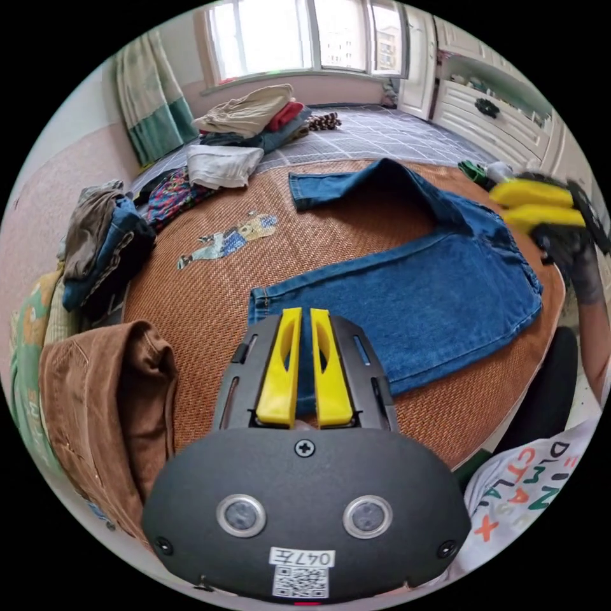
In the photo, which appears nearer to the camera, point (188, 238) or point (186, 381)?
point (186, 381)

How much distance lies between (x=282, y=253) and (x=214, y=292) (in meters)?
0.192

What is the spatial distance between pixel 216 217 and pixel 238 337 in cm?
46.3

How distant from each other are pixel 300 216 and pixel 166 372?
0.536m

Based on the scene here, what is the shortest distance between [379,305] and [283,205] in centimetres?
43.1

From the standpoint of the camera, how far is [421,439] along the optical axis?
0.786 feet

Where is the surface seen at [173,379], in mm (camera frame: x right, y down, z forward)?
(-284, 149, 300)

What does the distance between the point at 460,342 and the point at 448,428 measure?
0.184 m

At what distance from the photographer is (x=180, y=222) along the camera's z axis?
21.46 inches

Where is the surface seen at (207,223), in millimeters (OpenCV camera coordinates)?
(-347, -300, 526)

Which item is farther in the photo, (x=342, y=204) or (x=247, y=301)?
(x=342, y=204)

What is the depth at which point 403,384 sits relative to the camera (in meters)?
0.283

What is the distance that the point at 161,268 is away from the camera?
0.447 metres

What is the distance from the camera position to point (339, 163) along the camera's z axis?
0.676 meters

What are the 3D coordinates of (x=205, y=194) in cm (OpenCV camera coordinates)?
(-42.2, -47.8, 58.3)

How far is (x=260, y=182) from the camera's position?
60.8cm

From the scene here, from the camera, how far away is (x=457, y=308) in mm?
341

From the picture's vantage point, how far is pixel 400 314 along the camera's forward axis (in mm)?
363

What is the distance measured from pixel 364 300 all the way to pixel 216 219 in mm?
548

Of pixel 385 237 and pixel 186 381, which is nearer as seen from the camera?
pixel 186 381

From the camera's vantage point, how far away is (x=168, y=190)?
0.636 metres

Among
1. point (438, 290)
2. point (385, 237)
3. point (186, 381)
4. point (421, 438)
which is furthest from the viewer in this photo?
point (385, 237)

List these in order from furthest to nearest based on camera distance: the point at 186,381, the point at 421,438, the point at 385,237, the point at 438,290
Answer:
the point at 385,237 > the point at 438,290 > the point at 186,381 > the point at 421,438
